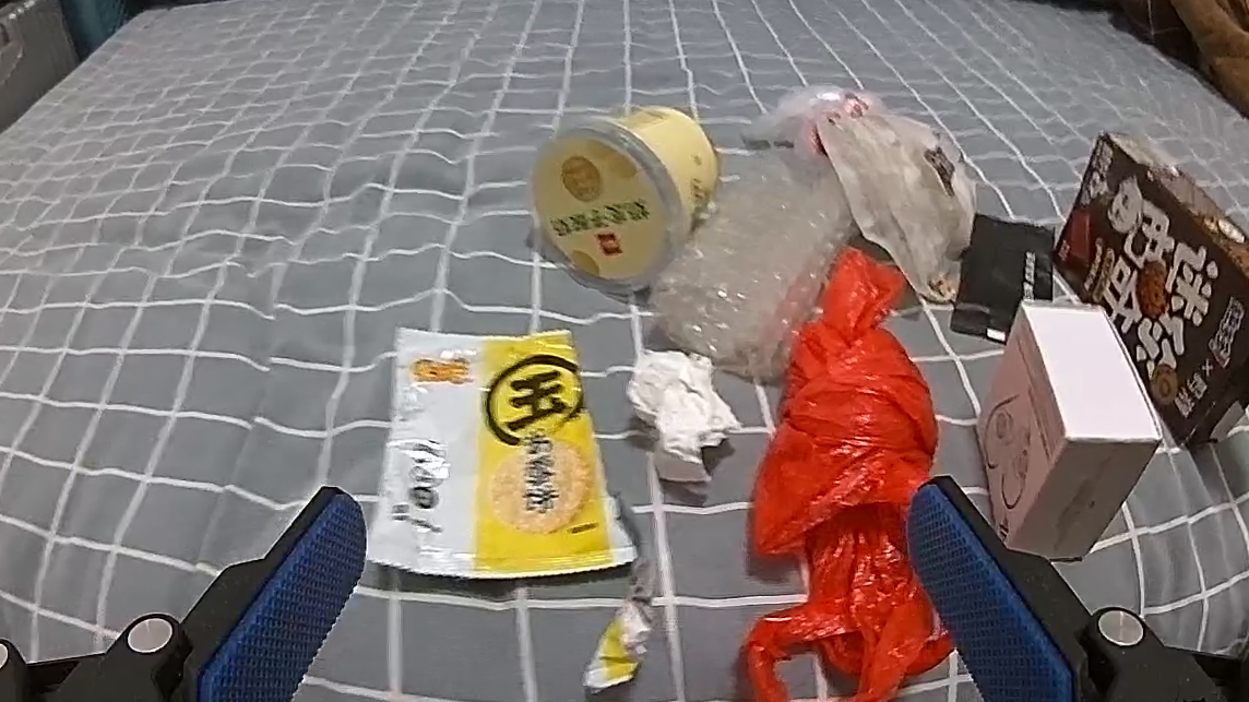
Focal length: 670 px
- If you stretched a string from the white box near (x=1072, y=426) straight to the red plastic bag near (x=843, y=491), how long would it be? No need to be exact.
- 77 mm
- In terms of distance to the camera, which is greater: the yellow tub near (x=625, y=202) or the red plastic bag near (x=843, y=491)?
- The yellow tub
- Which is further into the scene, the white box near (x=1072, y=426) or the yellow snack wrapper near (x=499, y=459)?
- The yellow snack wrapper
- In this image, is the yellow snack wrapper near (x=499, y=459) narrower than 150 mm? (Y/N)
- Y
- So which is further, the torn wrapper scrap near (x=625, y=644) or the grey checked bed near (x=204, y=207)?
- The grey checked bed
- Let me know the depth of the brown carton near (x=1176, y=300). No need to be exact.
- 247 mm
